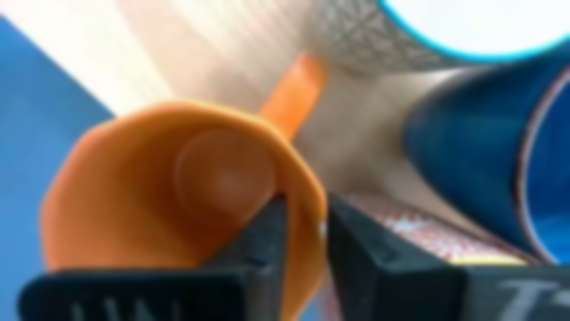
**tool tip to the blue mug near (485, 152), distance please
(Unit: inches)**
2.5 inches

